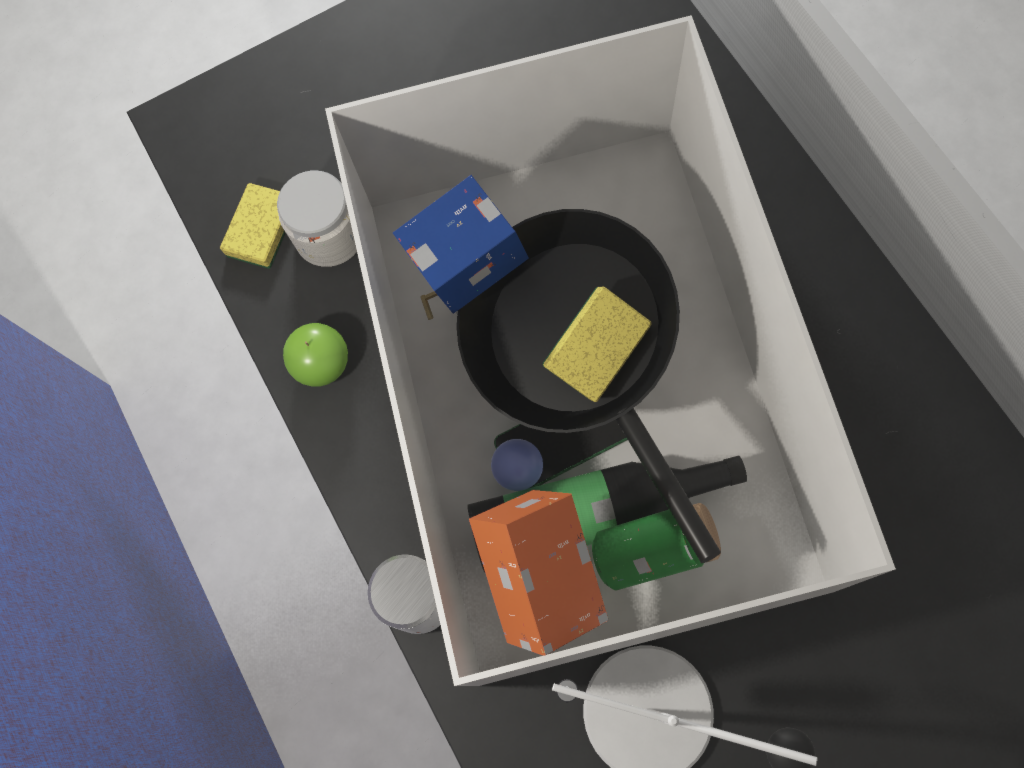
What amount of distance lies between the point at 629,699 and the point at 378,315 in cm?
48.1

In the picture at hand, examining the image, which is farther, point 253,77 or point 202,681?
point 202,681

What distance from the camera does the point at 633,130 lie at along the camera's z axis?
1228 millimetres

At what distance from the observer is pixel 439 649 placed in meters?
1.084

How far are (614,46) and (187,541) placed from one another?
48.96 inches

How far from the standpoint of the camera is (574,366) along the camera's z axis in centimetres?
102.0

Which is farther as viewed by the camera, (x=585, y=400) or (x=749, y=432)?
(x=749, y=432)

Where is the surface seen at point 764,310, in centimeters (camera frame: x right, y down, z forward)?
(26.6, -7.7, 104.0)

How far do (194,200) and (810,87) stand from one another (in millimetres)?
772

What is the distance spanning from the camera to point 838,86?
1.092m

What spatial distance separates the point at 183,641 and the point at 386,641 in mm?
359

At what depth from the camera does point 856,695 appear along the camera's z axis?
1.044 metres

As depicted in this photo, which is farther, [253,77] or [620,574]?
[253,77]

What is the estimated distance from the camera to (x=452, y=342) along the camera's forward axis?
46.67 inches

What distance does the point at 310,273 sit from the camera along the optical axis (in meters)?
1.227

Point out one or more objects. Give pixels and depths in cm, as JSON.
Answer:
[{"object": "ball", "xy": [791, 743], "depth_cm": 81.7}, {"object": "jar", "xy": [317, 218], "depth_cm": 114.3}]

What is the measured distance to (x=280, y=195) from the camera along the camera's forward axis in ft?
3.789

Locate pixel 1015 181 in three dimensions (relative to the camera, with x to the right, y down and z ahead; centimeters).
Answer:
(99.3, -39.9, 194.5)
